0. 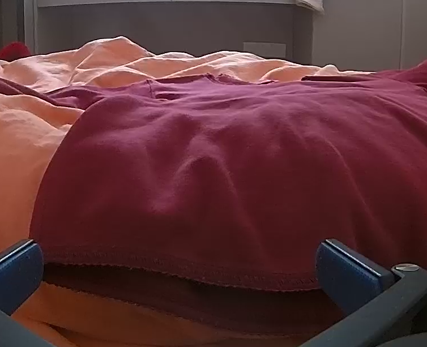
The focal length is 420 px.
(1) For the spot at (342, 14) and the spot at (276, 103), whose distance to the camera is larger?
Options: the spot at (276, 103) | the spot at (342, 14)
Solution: the spot at (342, 14)
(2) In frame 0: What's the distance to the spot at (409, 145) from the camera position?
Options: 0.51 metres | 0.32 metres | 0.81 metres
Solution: 0.32 metres
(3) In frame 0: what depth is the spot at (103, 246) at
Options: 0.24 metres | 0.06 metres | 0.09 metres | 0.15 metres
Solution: 0.24 metres
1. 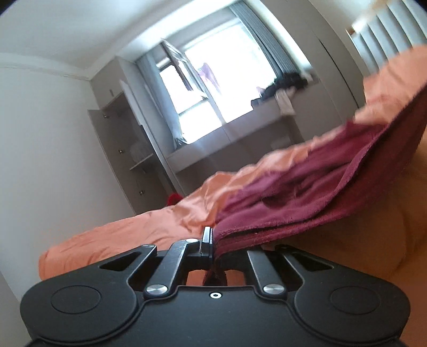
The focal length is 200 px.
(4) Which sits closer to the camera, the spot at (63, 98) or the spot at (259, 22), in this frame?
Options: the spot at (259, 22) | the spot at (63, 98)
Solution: the spot at (63, 98)
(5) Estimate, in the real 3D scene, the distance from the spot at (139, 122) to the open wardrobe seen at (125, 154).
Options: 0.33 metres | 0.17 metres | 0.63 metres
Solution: 0.63 metres
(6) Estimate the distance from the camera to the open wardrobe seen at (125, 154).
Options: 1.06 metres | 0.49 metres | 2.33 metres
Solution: 2.33 metres
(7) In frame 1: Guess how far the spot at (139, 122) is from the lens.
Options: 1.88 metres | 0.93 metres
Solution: 1.88 metres
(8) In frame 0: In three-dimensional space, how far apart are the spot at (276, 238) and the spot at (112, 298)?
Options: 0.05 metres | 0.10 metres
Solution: 0.10 metres
